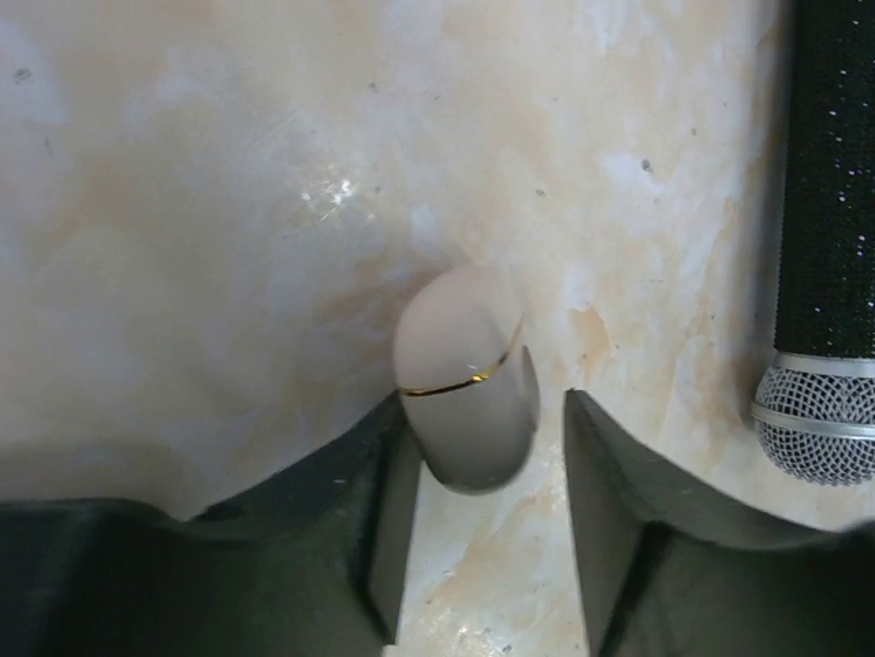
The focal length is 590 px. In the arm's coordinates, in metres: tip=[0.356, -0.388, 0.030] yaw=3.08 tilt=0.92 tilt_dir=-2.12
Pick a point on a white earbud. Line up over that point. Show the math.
White earbud: pixel (466, 379)
Where the gripper would land: (486, 405)
Offset right in the picture ≈ -0.018 m
Offset up in the picture ≈ 0.012 m
Picture right, in the arm's axes = (cos(yaw), sin(yaw)) = (cos(3.08), sin(3.08)) = (-0.998, 0.062)
Picture up, in the arm's axes = (-sin(yaw), cos(yaw)) = (-0.062, -0.998)
Move = offset right · picture right + offset up · picture up = -0.018 · (-0.998, 0.062) + 0.012 · (-0.062, -0.998) = (0.017, -0.013) m
Target = tip + move = (0.356, -0.388) + (0.017, -0.013) = (0.373, -0.401) m
Length of the move = √(0.017² + (-0.013)²) = 0.021 m
Lined up before moving (within 0.02 m)? 0.021 ≥ 0.02, so no
